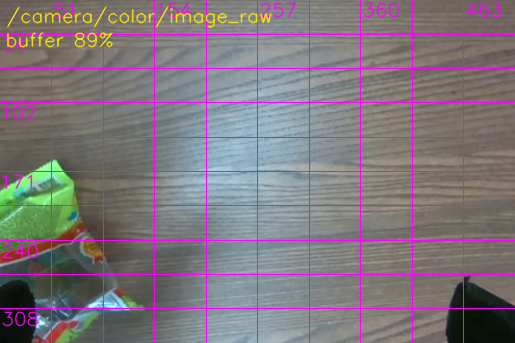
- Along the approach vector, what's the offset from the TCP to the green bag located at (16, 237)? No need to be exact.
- About 18 cm.
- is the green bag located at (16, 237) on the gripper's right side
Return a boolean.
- False
